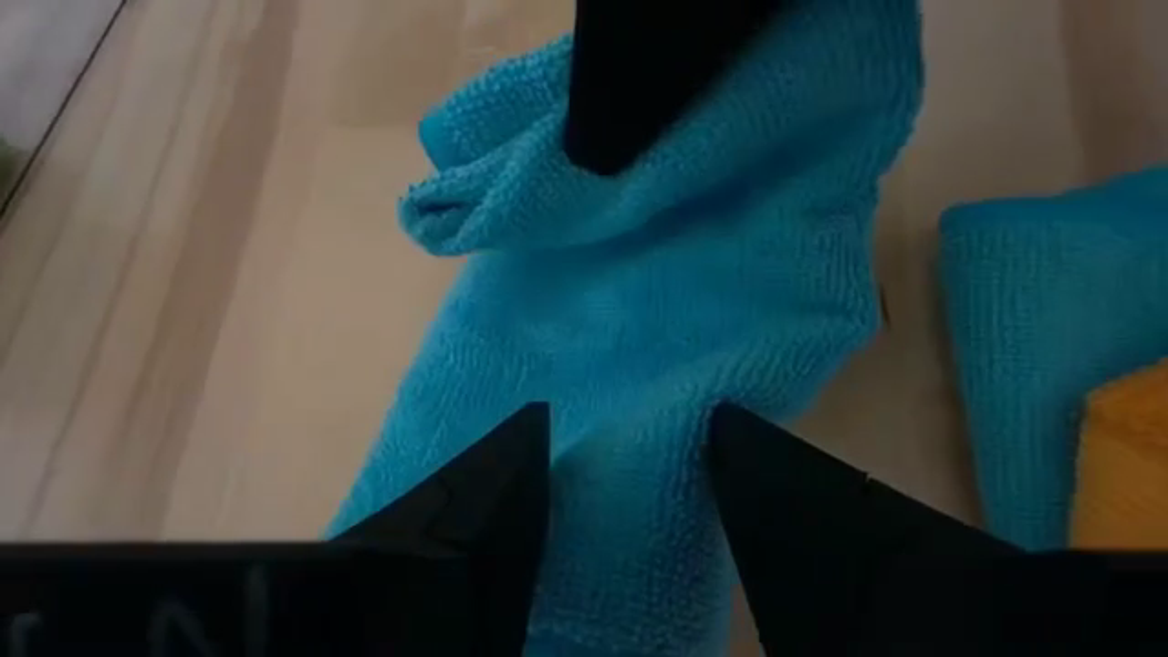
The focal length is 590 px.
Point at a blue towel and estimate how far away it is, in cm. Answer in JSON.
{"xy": [663, 294], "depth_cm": 12.5}
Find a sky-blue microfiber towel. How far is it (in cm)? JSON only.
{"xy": [1052, 261], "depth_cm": 12.5}
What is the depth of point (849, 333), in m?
0.12
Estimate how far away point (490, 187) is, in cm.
12.1
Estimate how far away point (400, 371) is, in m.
0.17
